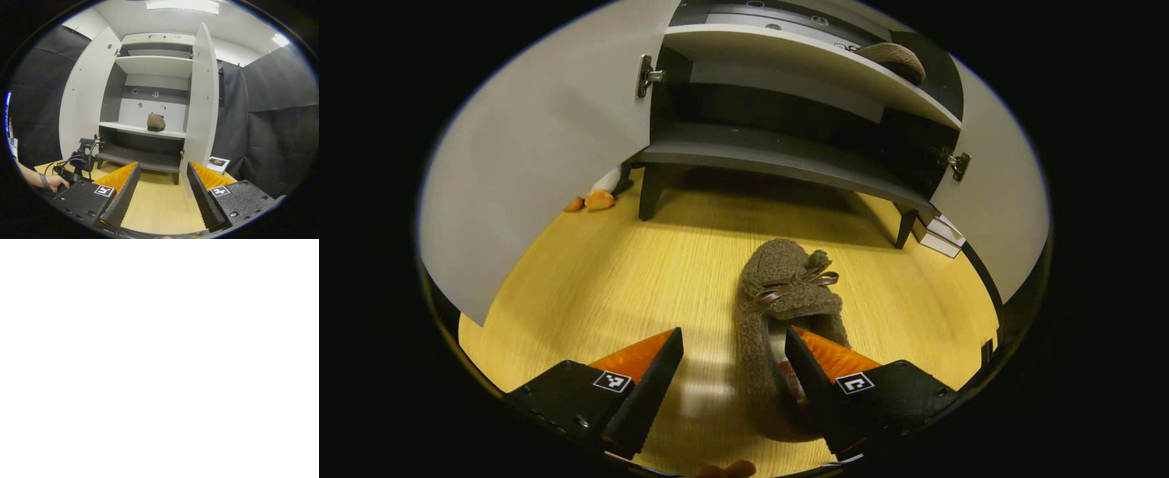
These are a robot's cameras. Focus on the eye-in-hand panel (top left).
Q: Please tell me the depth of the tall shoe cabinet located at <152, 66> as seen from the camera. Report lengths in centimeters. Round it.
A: about 61 cm
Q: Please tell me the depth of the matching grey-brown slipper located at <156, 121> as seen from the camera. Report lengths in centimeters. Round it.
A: about 47 cm
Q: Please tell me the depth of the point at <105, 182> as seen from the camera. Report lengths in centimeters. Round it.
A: about 8 cm
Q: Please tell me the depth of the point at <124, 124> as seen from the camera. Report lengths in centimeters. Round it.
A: about 78 cm
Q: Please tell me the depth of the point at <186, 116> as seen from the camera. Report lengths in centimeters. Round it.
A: about 63 cm
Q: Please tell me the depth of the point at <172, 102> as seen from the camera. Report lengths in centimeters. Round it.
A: about 76 cm
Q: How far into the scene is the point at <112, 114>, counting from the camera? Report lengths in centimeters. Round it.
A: about 68 cm
